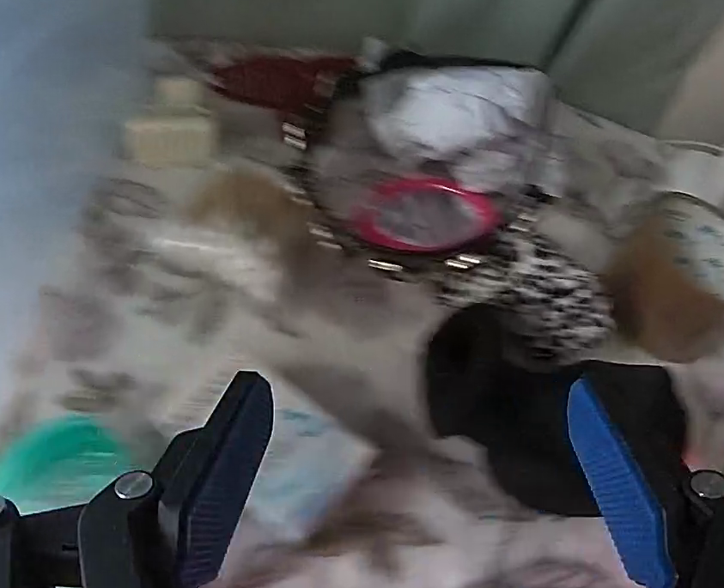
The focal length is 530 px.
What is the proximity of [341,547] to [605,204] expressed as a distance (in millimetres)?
253

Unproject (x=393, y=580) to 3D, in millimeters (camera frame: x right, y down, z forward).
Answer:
(9, 106, 172)

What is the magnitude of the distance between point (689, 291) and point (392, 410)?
0.152 metres

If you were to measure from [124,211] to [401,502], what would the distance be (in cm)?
19.2

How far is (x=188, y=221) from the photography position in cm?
23.3

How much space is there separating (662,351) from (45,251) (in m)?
0.315

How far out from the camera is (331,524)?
0.183 meters

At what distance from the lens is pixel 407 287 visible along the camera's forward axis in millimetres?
249

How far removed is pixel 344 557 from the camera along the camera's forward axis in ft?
0.577

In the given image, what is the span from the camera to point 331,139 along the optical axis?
25.3cm

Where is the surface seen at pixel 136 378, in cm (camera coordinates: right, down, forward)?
(-9.5, 3.7, 20.4)

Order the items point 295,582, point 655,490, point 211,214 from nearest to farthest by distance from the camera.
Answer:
point 655,490
point 295,582
point 211,214

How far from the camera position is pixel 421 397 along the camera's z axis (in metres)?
0.217

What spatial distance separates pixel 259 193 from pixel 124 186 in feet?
0.260

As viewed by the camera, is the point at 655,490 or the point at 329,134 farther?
the point at 329,134

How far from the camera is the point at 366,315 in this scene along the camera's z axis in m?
0.238

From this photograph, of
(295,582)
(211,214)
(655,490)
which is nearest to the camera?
(655,490)

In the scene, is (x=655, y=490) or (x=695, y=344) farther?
(x=695, y=344)

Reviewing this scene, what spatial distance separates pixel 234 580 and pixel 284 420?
6.4 centimetres

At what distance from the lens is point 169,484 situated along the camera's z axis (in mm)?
78

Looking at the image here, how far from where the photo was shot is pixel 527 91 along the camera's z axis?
0.229 meters

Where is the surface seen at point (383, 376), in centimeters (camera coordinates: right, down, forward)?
(0.9, 3.5, 22.1)

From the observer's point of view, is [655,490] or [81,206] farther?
[81,206]
